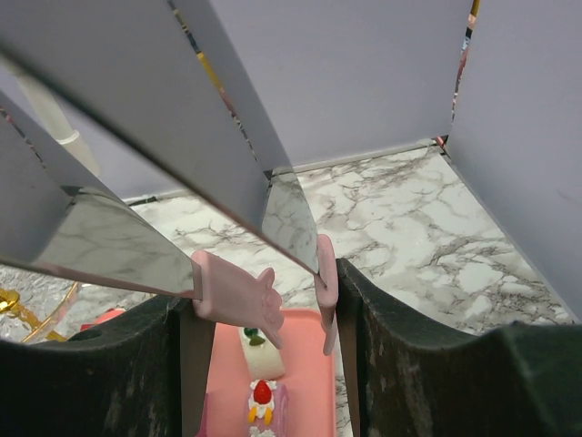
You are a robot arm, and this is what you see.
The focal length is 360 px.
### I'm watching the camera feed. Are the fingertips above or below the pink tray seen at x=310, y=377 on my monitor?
above

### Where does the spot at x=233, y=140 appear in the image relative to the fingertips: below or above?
above

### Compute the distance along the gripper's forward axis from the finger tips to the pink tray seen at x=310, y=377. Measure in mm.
36 millimeters

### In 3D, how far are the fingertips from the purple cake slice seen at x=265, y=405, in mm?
227 millimeters

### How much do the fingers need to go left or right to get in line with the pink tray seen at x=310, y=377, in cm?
2.4 centimeters to the right

